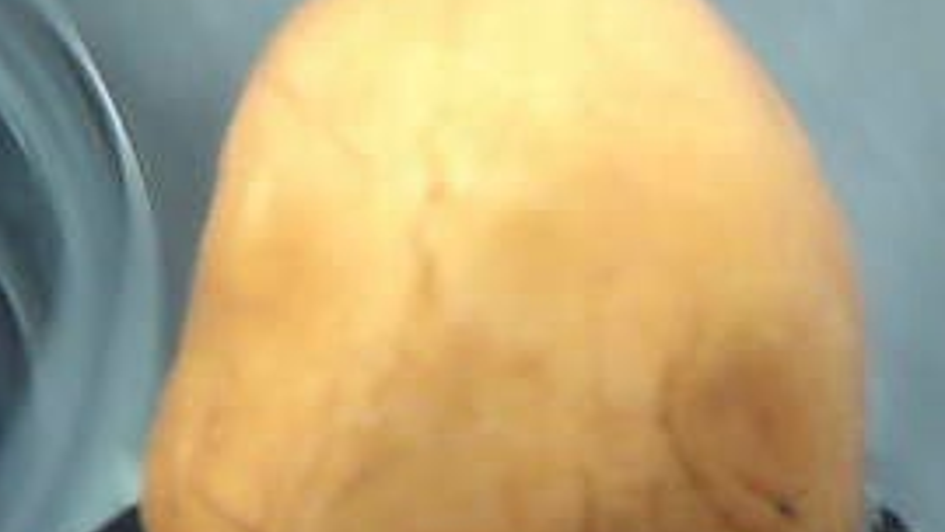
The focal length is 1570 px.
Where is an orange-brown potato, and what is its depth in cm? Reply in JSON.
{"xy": [509, 456], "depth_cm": 9.2}
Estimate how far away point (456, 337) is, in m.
0.093
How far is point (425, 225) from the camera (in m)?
0.096
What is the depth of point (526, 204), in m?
0.096
